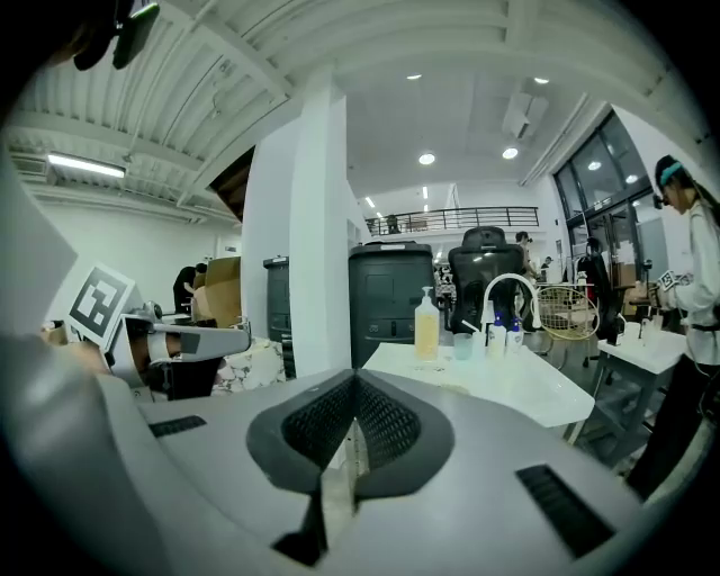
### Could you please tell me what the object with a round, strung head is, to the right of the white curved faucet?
It is a yellow-framed racket.

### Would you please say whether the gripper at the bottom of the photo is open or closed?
It looks nearly closed.

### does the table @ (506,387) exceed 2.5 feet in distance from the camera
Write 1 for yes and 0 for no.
0

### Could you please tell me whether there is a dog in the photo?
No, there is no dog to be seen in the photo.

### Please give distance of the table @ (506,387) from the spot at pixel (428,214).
The actual distance between the table @ (506,387) and the spot at pixel (428,214) is close to 20.1 feet.

